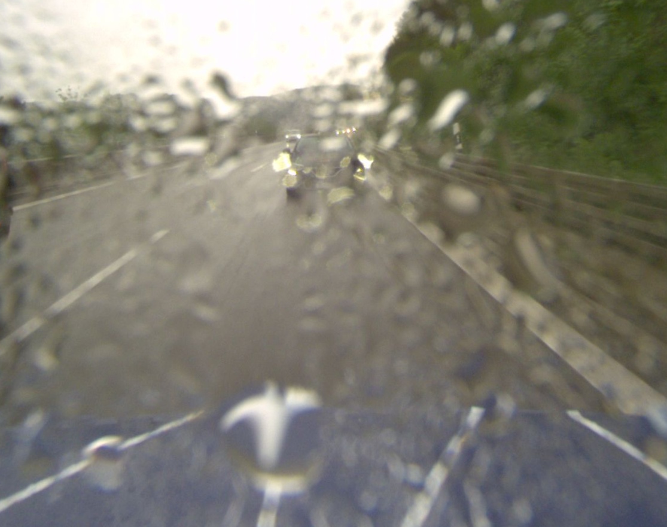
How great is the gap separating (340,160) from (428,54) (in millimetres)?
36035

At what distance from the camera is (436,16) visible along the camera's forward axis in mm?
48830

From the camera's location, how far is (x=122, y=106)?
37272 millimetres

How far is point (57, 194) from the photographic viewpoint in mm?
14298

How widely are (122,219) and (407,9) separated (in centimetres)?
6151

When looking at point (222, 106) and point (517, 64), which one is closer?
point (517, 64)

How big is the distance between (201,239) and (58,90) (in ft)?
143

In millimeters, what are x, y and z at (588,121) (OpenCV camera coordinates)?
(4281, -2401, 9193)

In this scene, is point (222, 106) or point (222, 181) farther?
point (222, 106)

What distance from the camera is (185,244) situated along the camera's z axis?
8094 mm

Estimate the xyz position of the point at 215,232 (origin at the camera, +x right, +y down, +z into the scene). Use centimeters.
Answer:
(-195, -51, 890)

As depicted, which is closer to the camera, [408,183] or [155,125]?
[408,183]

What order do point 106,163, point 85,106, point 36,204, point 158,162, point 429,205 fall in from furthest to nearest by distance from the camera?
point 85,106, point 158,162, point 106,163, point 36,204, point 429,205

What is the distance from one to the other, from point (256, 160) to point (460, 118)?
44.7ft

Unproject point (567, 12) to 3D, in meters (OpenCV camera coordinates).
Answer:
(6.15, -6.51, 13.60)

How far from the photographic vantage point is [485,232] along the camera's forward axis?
8.10 m

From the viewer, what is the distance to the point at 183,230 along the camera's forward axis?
9276 mm

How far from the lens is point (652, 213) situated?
5.18 metres

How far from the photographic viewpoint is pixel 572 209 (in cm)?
662

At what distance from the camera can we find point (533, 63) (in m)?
13.6

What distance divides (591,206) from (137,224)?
747cm

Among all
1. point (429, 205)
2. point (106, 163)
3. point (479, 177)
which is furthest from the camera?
point (106, 163)

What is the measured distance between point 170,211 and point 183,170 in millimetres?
11739
